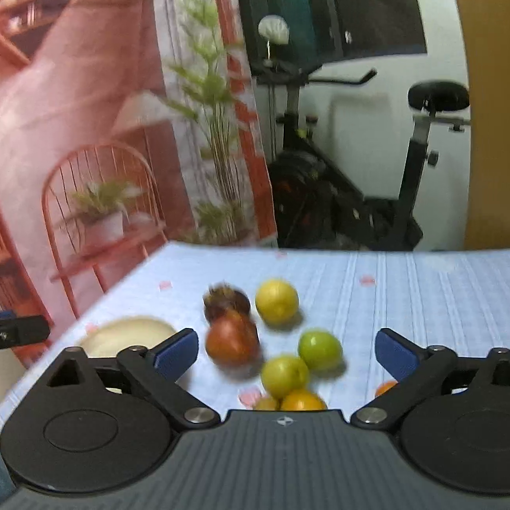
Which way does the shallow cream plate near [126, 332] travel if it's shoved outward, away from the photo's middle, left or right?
left
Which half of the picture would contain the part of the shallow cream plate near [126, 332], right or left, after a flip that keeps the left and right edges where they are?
left
